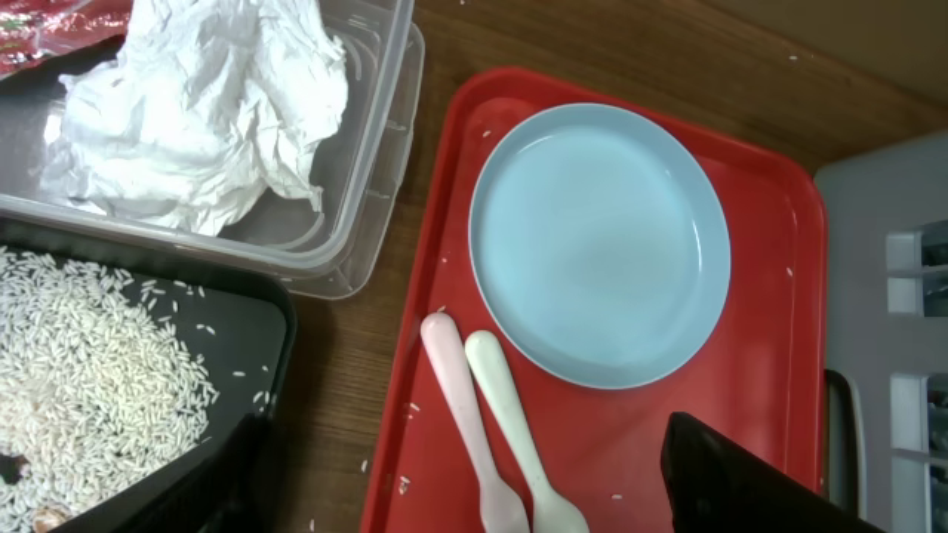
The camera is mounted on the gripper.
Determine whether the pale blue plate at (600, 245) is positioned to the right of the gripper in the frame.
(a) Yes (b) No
a
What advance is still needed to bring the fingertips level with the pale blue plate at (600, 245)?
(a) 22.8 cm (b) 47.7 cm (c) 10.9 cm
a
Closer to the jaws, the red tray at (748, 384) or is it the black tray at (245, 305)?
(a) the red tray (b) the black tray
b
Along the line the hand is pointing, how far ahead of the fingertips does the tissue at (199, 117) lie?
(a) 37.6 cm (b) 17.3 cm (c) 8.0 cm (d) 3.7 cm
b
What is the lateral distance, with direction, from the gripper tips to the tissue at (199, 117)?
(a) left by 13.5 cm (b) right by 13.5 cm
a
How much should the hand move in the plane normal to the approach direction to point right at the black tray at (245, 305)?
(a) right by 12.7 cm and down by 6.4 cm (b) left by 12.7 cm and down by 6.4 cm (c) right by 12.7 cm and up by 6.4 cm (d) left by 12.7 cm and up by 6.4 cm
b
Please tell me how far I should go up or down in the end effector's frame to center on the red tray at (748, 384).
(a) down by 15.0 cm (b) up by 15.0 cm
a
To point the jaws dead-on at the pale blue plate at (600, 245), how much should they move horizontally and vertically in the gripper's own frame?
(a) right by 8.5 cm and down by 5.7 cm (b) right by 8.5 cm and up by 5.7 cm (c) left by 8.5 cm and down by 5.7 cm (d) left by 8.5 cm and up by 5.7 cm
a
